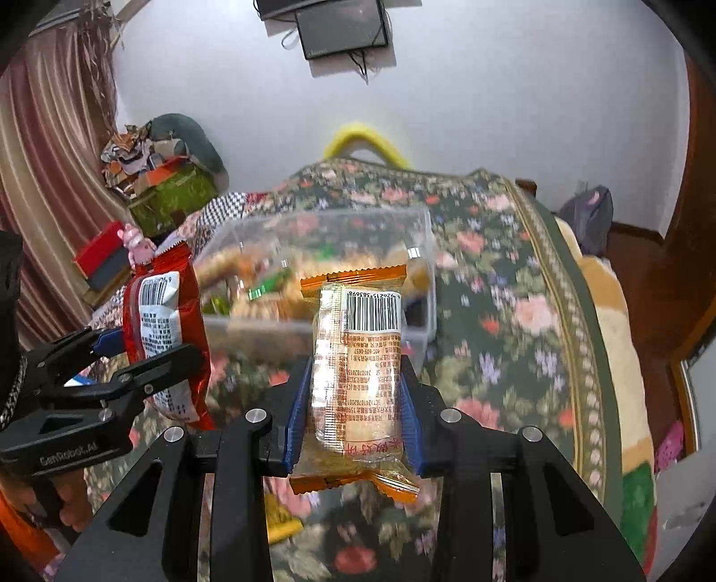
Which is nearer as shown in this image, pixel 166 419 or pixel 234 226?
pixel 166 419

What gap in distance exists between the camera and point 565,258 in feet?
0.959

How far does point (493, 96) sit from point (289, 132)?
1.068 metres

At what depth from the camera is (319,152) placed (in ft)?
4.418

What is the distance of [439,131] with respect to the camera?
1123 mm

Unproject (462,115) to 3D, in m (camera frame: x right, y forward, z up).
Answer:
(0.537, 1.027, 0.864)

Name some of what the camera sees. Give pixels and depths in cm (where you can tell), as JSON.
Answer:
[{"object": "clear plastic box", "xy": [420, 250]}, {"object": "floral cloth", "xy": [514, 313], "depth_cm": 25.3}, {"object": "green box", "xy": [170, 201], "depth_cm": 125.0}]

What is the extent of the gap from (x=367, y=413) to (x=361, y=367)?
0.056 ft

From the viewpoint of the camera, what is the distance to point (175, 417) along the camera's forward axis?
0.132m

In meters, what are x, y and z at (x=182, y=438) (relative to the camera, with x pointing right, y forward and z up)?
(-0.049, 0.062, -0.041)

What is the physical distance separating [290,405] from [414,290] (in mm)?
137

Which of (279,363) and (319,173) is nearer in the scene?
(279,363)

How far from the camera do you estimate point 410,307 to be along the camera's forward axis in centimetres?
20.6

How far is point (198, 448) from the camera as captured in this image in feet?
0.209

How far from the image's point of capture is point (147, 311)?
12.4 cm

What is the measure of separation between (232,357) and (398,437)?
23.2 centimetres

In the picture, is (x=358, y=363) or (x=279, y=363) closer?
(x=358, y=363)

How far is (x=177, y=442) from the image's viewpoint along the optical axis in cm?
6.0
